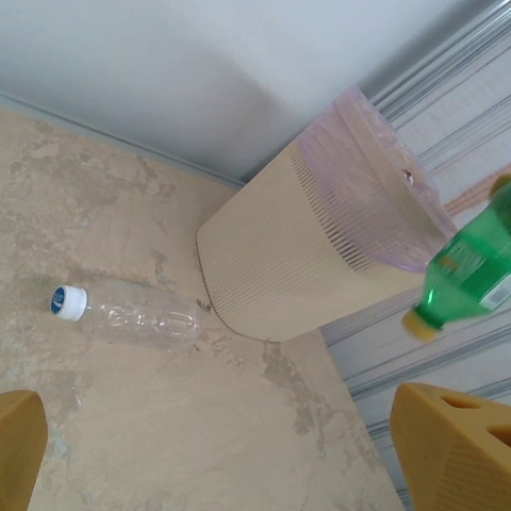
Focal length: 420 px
Input: From the camera's view, to catch the green bottle at pixel (497, 252) before it topples sideways into the white cap at pixel (69, 300), put the support on its right or left side?
[A] right
[B] left
Output: B
Input: If a vertical line swept across the image from right to left, which would it hit last: the white cap at pixel (69, 300) or the green bottle at pixel (497, 252)?
[A] the white cap
[B] the green bottle
Output: A
